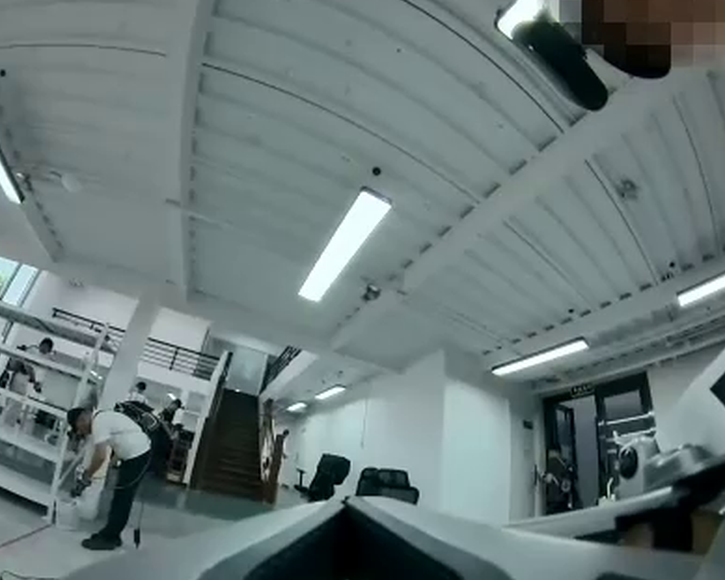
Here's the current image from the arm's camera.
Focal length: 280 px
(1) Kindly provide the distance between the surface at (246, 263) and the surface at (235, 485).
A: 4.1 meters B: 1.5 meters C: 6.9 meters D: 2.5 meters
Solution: A
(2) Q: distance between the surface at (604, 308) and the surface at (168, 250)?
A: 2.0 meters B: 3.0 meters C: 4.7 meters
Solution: C
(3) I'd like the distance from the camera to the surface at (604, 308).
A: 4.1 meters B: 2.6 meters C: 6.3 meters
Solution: B
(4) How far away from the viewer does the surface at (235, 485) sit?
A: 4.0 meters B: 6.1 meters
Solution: A
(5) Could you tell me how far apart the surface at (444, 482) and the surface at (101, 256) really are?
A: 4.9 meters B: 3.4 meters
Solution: A
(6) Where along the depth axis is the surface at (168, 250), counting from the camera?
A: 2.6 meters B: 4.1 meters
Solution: A
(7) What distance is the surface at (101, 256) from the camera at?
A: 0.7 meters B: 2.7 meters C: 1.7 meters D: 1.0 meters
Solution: B
